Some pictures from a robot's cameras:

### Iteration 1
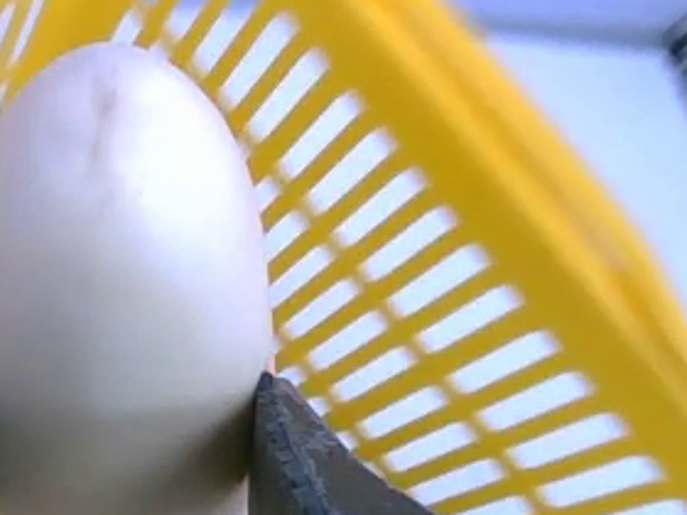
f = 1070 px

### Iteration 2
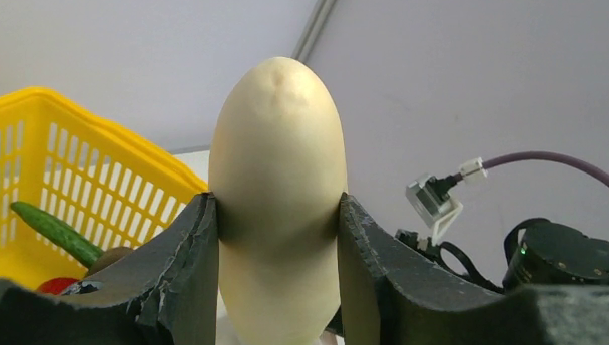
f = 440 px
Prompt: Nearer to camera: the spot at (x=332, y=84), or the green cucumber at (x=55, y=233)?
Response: green cucumber at (x=55, y=233)

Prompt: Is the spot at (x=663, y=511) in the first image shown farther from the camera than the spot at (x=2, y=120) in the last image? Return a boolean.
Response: false

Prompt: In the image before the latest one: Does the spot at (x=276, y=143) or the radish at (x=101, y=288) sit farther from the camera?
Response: spot at (x=276, y=143)

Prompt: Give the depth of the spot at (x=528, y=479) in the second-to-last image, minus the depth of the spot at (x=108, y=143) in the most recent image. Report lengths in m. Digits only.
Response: -0.125

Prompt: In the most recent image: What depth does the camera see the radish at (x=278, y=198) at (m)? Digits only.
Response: 0.121

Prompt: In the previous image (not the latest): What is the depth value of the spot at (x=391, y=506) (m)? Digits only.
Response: 0.099

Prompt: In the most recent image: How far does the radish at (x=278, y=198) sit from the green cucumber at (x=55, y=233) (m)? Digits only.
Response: 0.532

